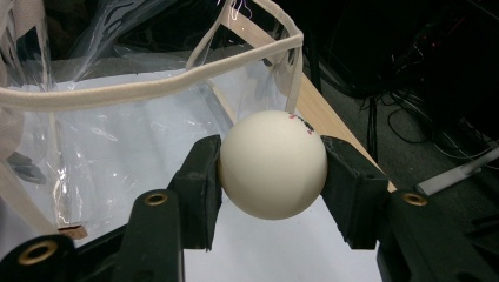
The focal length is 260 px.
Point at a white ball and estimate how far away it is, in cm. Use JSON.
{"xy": [272, 163], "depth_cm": 8.3}
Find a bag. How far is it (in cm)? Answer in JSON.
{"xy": [172, 66], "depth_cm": 42.4}
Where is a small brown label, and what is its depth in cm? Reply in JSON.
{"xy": [75, 232], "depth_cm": 23.0}
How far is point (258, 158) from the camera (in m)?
0.08
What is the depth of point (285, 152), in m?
0.08
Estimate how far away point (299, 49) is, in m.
0.22
